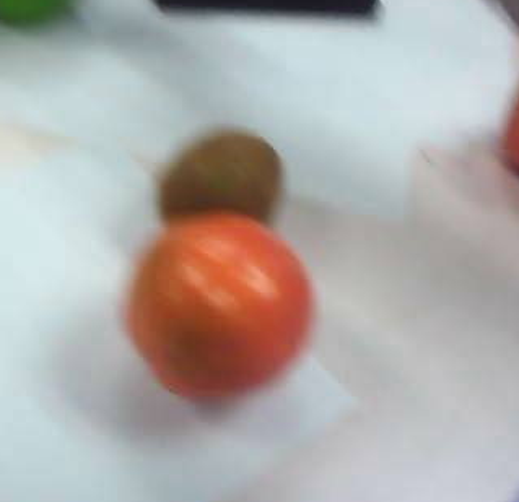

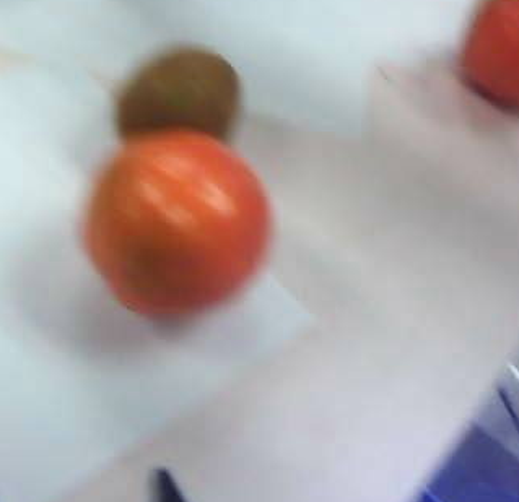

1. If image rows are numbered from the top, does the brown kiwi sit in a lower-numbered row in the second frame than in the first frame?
Yes.
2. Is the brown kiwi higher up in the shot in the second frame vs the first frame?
Yes.
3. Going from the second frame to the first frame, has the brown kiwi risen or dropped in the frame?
Dropped.
